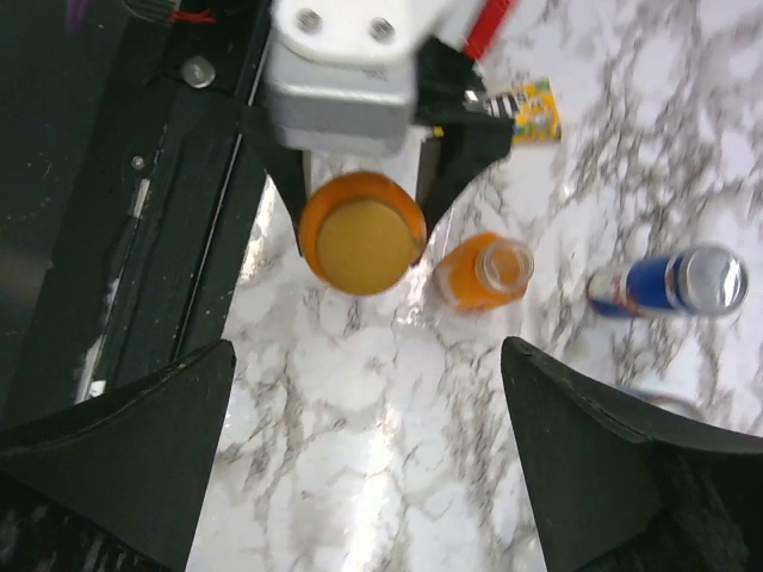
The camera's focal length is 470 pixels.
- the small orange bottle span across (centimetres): 5.8
